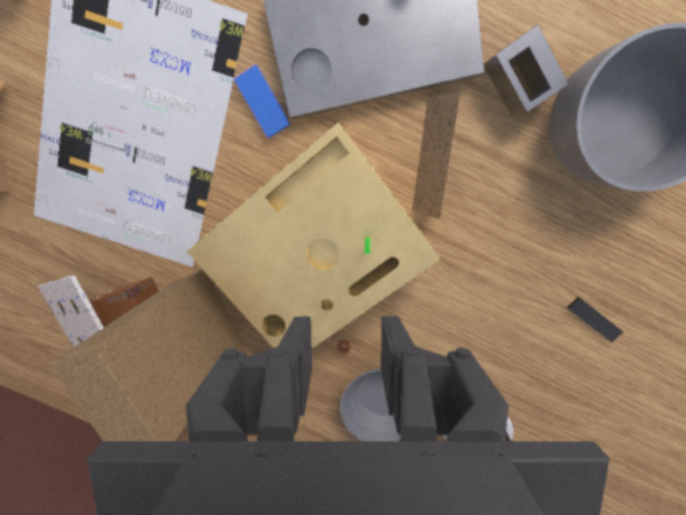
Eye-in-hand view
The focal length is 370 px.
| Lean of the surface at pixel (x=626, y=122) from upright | 90° |
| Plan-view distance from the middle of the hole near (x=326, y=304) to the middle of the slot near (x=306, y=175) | 14 cm |
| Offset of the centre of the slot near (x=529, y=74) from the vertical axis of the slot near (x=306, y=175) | 23 cm |
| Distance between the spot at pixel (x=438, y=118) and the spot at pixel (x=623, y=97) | 20 cm |
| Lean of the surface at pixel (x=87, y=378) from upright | 90° |
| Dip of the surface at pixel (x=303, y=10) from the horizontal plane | 0° |
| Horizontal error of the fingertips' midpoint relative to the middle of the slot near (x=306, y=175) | 8 cm |
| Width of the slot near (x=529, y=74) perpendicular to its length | 2 cm |
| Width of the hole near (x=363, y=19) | 1 cm |
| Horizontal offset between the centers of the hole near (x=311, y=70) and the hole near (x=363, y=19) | 7 cm |
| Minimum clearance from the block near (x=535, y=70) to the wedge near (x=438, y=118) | 4 cm |
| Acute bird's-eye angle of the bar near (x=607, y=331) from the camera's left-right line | 36° |
